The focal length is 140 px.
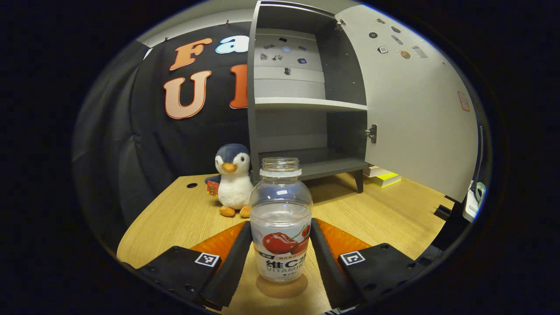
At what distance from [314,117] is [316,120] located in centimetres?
1.9

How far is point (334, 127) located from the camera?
539 mm

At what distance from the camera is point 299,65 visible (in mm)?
521

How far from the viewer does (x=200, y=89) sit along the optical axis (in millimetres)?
593

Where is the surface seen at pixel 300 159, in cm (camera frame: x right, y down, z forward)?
(7.0, 0.2, 43.8)

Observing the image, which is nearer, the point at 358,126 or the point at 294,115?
the point at 358,126

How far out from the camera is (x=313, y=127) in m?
0.580

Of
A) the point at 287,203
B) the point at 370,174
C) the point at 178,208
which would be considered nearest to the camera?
the point at 287,203

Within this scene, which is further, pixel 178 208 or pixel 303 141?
pixel 303 141

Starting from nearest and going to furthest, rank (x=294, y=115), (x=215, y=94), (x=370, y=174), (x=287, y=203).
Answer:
1. (x=287, y=203)
2. (x=370, y=174)
3. (x=294, y=115)
4. (x=215, y=94)

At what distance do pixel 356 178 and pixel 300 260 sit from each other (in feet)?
1.231

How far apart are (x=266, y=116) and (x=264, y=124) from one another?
3.7cm

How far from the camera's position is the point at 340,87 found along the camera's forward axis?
462 millimetres

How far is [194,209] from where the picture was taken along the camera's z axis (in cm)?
37.9

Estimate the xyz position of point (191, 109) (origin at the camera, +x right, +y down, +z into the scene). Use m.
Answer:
(-0.476, -0.310, 0.617)

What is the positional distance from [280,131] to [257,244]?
49.2 cm

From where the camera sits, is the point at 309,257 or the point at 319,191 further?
the point at 319,191

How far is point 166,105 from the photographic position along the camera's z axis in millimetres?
568

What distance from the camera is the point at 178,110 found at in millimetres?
598

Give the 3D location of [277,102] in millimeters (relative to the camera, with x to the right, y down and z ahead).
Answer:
(-3, -138, 275)

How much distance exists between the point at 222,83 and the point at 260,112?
362 mm

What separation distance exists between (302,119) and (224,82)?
0.489m

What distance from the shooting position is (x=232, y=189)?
358mm
